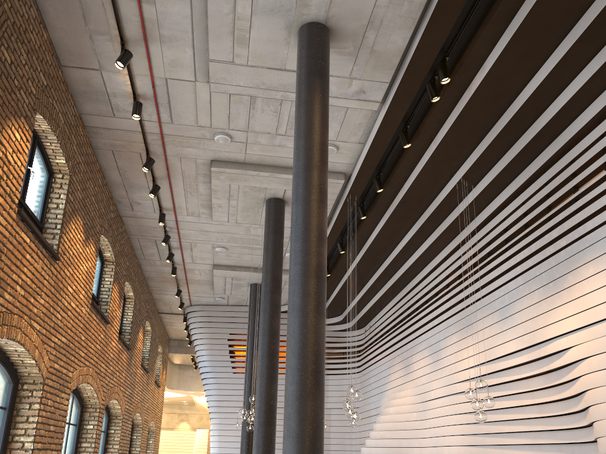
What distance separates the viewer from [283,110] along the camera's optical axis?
822 centimetres

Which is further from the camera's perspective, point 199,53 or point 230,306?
point 230,306

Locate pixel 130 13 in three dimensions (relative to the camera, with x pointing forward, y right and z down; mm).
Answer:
(6612, -1993, -2440)

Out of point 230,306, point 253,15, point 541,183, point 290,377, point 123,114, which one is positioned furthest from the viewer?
point 230,306

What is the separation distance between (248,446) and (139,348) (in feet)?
14.2

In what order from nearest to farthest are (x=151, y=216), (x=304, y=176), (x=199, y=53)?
1. (x=304, y=176)
2. (x=199, y=53)
3. (x=151, y=216)

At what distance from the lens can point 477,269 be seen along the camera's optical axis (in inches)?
370

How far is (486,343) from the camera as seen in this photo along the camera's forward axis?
8.63 metres

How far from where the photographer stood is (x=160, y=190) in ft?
34.9

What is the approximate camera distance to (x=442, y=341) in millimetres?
10424

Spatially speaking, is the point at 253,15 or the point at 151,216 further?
the point at 151,216

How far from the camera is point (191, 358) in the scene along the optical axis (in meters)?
26.6

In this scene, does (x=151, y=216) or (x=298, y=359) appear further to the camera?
(x=151, y=216)

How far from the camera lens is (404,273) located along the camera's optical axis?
12413 millimetres

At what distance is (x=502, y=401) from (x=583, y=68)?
16.1ft

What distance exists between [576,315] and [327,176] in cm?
348

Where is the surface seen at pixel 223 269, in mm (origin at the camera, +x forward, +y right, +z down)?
(14366, -2092, 1131)

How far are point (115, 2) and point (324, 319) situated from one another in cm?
430

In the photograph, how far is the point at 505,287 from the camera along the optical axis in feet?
27.2

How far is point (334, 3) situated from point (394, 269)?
24.8ft

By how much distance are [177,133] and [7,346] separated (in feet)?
13.3

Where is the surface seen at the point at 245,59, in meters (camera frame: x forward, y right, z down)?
(7.06, -0.72, -2.06)

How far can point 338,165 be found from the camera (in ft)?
31.5
